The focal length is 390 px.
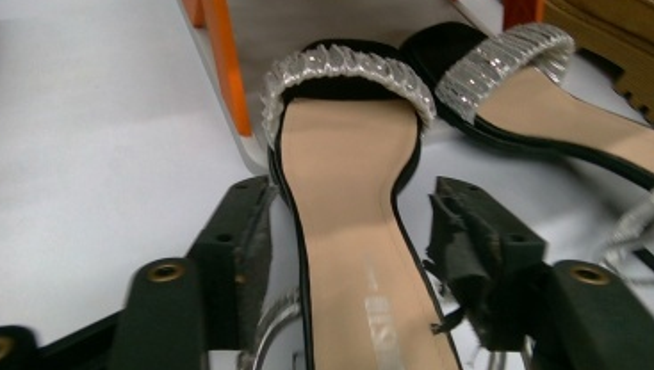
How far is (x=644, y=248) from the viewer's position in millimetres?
239

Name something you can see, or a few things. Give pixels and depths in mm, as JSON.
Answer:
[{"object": "sole", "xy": [362, 269], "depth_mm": 146}]

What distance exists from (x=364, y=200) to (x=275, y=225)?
0.176 ft

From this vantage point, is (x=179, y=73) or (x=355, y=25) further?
(x=355, y=25)

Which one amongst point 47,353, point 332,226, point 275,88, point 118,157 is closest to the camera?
point 47,353

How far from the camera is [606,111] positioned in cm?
25.3

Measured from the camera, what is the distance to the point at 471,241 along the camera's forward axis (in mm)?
87

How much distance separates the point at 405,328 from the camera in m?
0.13

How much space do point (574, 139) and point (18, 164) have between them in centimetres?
31.2

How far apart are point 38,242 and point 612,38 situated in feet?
1.41

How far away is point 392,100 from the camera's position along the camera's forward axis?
0.760 feet

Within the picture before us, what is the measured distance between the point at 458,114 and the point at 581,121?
0.08 m

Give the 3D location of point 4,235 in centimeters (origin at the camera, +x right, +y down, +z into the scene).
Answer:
(-15.2, 2.4, 17.8)

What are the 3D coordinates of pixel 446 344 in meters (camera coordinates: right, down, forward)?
(0.041, 0.054, 0.131)

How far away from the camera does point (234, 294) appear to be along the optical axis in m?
0.07

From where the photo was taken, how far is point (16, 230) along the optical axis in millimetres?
180

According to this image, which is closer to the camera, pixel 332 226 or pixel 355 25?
pixel 332 226

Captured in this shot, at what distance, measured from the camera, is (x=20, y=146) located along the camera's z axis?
0.21m
